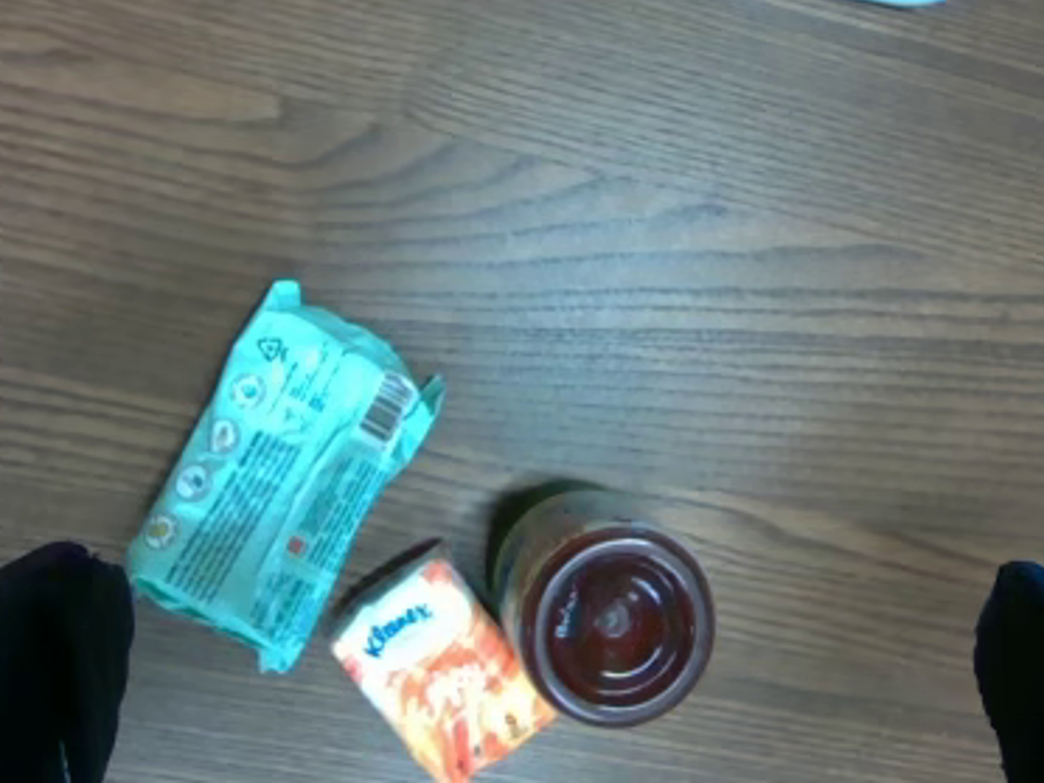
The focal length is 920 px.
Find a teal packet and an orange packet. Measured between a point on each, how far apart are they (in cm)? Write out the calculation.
Teal packet: at (321, 413), depth: about 33.5 cm
Orange packet: at (419, 646), depth: about 32.8 cm
Difference across the image: about 9.1 cm
Depth difference = 33.5 - 32.8 = 0.7 cm
Straight-line distance = sqrt(difference across the image^2 + depth difference^2) = sqrt(9.1^2 + 0.7^2) = 9.1 cm
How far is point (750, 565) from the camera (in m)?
0.379
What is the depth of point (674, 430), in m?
0.376
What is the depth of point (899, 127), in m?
0.401
